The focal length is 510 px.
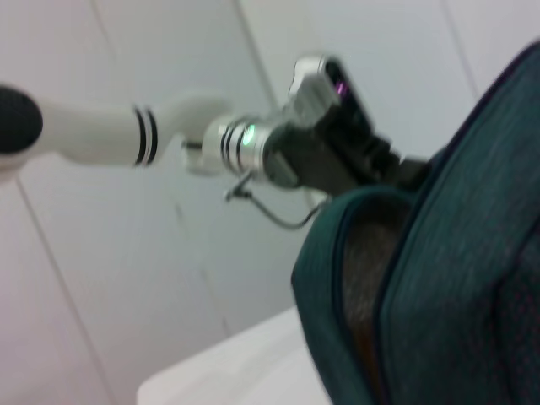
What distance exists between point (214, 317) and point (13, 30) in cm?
82.7

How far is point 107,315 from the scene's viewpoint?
1283 millimetres

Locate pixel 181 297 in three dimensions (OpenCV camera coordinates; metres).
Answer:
(-0.236, 0.235, 1.285)

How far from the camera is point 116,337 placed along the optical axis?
129.2 cm

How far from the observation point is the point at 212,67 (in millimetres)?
1221

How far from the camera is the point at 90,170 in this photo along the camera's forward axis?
1.236 meters

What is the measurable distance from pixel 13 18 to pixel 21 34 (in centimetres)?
3.9

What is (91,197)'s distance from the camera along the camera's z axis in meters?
1.244

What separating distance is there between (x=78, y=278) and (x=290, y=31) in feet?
2.548

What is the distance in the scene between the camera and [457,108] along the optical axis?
0.683m

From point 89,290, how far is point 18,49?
1.944 feet

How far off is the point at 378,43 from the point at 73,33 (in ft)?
2.498

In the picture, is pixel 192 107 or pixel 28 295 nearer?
pixel 192 107

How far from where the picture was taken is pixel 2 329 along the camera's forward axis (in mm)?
1280

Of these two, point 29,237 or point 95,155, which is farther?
point 29,237

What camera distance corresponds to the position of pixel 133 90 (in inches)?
47.88

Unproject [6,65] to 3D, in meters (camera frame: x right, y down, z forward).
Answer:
(-0.624, -0.321, 1.194)

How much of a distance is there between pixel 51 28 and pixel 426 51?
89.5 cm

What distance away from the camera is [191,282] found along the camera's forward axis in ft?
4.201

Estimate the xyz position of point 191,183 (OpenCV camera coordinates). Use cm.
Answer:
(-20.8, -5.0, 125.2)
